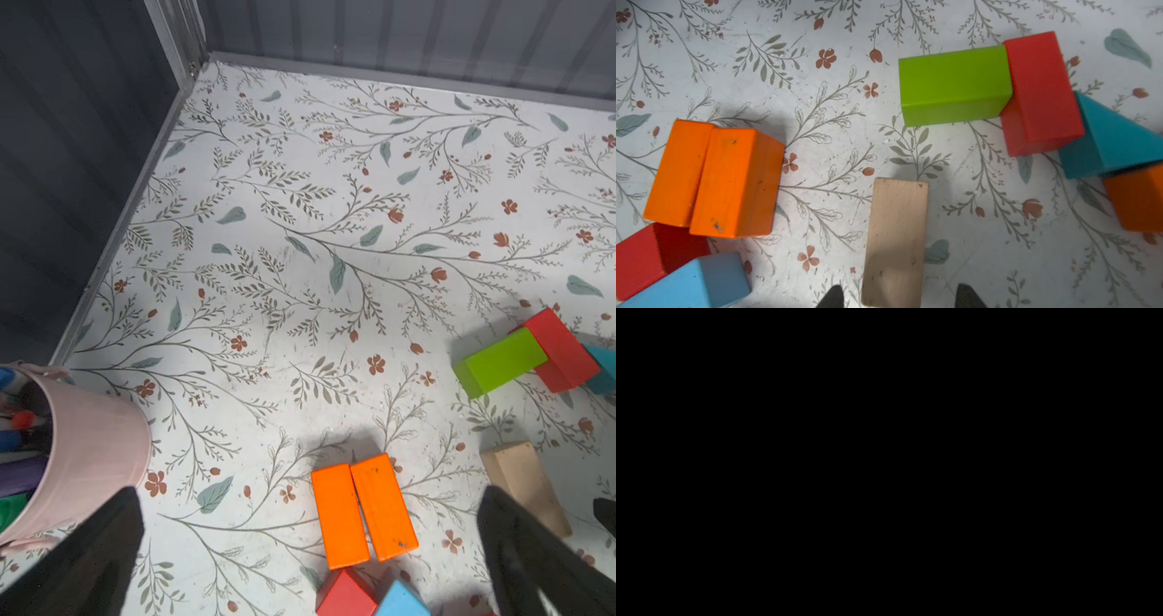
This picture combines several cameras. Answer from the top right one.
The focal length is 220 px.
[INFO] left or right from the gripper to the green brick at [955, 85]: Right.
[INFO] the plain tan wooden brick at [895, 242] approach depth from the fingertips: 0.02 m.
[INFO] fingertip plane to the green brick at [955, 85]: 0.07 m.
